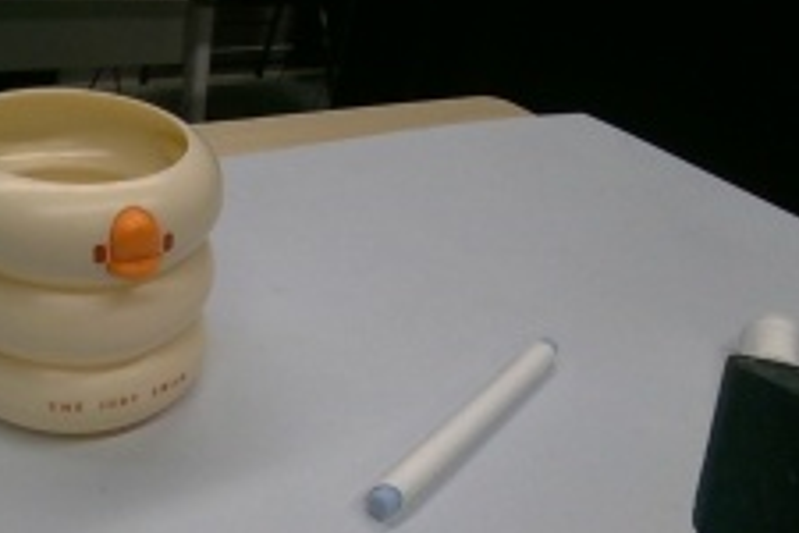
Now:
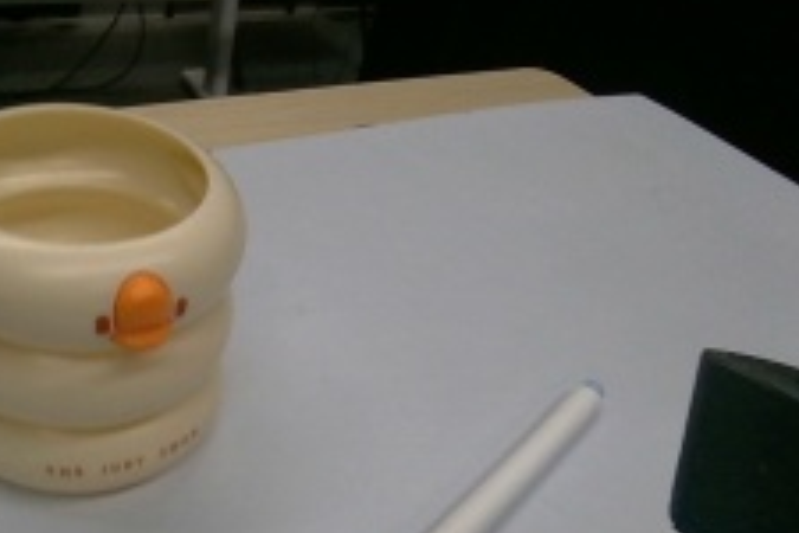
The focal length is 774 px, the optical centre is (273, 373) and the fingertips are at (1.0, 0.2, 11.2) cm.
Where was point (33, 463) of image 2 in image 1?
[36, 400]
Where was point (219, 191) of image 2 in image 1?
[200, 149]
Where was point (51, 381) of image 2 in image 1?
[53, 316]
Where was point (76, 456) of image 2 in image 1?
[76, 393]
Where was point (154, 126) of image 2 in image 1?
[140, 105]
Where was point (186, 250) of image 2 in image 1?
[171, 194]
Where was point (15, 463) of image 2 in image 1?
[19, 402]
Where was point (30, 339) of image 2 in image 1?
[34, 274]
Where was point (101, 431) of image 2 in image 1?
[98, 369]
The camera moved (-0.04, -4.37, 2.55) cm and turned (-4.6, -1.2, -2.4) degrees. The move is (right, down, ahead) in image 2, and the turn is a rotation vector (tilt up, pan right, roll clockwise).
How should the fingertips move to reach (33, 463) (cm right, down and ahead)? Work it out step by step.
Match in image 1: (36, 400)
Lens distortion: small
Without the rotation = (36, 400) rotated by (4.6, 1.2, 2.4) degrees = (54, 328)
Parallax in y = 328 - 463 = -135 px
Pixels from centre = 328 - 373 = -45 px
Depth = (focal length * move down - pixels from centre * move ahead) / parallax = (774 * (-4.37) - (-45) * 2.55) / (-135) = (-3382.38 - (-114.75)) / (-135) = -3267.63 / (-135) = 24.2 cm
Right of the camera = (x - centre x) * depth / focal length = (33 - 273) * 24.2 / 774 = -7.5 cm
Down from the camera = (y - centre y) * depth / focal length = (463 - 373) * 24.2 / 774 = 2.8 cm
Offset = (right, down, depth) - fingertips = (-7.5, 2.8, 24.2) - (1.0, 0.2, 11.2) = (-8.5, 2.6, 13.0) cm
Is that point where the fingertips would close? no
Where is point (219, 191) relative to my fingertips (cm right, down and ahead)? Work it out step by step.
Match in image 1: (200, 149)
Lens distortion: small
Without the rotation = (200, 149) rotated by (4.6, 1.2, 2.4) degrees = (226, 78)
Parallax in y = 78 - 191 = -113 px
Pixels from centre = 78 - 373 = -295 px
Depth = (focal length * move down - pixels from centre * move ahead) / parallax = (774 * (-4.37) - (-295) * 2.55) / (-113) = (-3382.38 - (-752.25)) / (-113) = -2630.13 / (-113) = 23.3 cm
Right of the camera = (x - centre x) * depth / focal length = (219 - 273) * 23.3 / 774 = -1.6 cm
Down from the camera = (y - centre y) * depth / focal length = (191 - 373) * 23.3 / 774 = -5.5 cm
Offset = (right, down, depth) - fingertips = (-1.6, -5.5, 23.3) - (1.0, 0.2, 11.2) = (-2.6, -5.7, 12.1) cm
Is that point where the fingertips would close? no
